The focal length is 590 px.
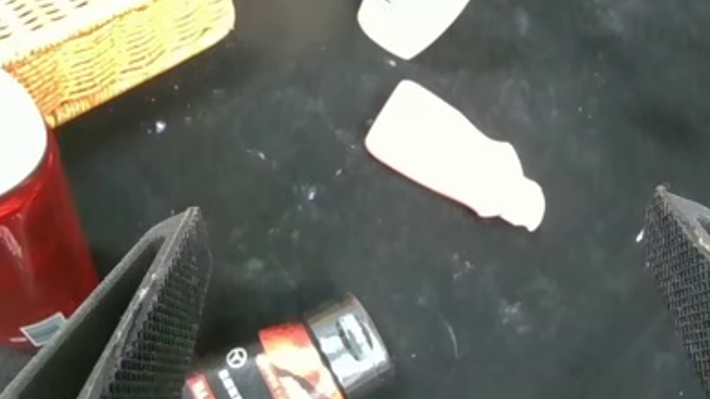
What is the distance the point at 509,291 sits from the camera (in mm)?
350

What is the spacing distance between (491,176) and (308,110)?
11.9 centimetres

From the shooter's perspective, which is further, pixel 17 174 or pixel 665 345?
pixel 665 345

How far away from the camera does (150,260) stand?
0.351ft

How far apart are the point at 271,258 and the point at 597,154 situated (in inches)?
9.72

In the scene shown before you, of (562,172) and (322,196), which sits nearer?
(322,196)

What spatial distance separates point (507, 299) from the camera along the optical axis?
0.348 metres

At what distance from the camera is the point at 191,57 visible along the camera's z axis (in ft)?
1.191

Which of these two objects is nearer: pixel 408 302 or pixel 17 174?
pixel 17 174

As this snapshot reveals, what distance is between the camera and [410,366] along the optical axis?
12.34 inches

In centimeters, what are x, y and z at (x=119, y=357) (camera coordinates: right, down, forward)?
(-3.3, 2.2, 8.3)

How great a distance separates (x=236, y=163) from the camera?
340 millimetres

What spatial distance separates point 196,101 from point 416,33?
0.482 feet

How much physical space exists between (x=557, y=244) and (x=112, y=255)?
26.2cm

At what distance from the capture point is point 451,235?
35.7cm

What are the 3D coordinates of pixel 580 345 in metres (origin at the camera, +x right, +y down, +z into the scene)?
(0.137, 0.088, 0.347)

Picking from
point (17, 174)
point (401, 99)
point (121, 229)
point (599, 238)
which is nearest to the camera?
point (17, 174)

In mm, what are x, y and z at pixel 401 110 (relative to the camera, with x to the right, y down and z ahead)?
(28, -52, 356)

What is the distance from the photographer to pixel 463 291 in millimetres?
342

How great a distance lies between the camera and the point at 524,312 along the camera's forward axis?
0.347 metres

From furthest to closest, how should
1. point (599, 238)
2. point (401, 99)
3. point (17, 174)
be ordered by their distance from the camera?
point (599, 238) > point (401, 99) > point (17, 174)

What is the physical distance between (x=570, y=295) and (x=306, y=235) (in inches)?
6.61
